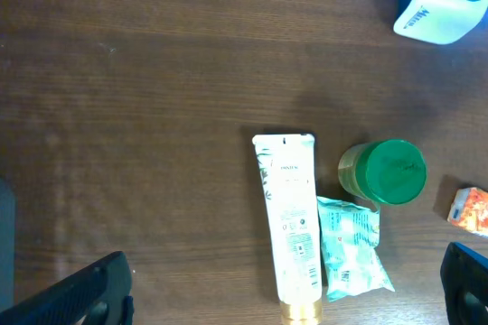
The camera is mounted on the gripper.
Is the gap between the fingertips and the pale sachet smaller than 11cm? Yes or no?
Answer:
no
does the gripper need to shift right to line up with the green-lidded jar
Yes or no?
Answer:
yes
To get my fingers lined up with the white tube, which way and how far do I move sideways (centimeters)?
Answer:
1.0cm to the right
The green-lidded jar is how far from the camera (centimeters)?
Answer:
29.0cm
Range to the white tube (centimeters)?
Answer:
32.6cm
